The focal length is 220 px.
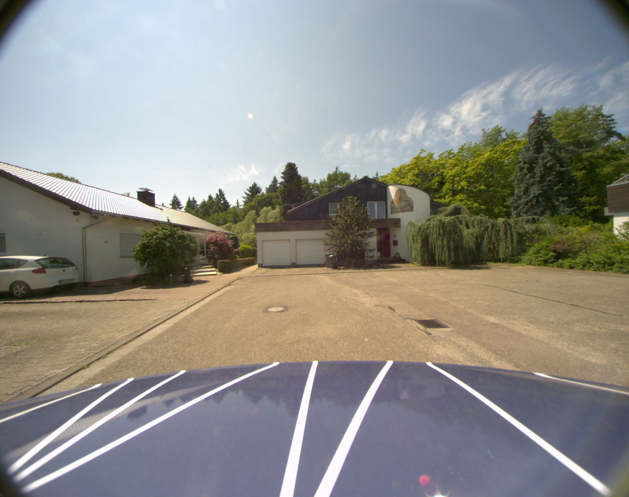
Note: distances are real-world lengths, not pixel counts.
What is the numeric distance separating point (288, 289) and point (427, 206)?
563 inches

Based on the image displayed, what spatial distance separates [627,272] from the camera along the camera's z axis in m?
8.65

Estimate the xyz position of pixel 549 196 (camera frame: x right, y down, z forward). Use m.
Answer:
(26.08, -6.05, 24.67)

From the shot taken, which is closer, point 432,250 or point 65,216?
point 65,216

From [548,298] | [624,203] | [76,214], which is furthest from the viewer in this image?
[624,203]

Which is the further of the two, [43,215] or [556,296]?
[43,215]

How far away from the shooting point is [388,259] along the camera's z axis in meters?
17.8

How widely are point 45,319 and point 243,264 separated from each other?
52.0 ft

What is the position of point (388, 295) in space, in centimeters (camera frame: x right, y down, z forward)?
(252, 154, 768)

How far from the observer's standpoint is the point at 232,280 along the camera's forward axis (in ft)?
42.2

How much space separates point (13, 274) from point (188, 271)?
5.56m

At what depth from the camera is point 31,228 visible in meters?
10.4

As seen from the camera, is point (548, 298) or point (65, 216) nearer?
point (548, 298)

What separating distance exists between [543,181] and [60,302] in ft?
132

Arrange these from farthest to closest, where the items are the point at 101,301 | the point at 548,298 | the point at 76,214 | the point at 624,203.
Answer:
1. the point at 624,203
2. the point at 76,214
3. the point at 101,301
4. the point at 548,298

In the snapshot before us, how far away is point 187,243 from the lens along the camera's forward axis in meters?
11.5

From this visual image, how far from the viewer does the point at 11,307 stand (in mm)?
7397

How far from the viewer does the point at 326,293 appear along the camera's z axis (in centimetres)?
819

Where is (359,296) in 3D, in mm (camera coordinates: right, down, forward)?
(1521, 1582, 7658)

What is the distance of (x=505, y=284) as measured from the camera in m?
8.54

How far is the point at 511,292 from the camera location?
287 inches

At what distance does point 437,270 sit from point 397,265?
3.28 meters

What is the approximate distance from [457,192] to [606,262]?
36.6 metres
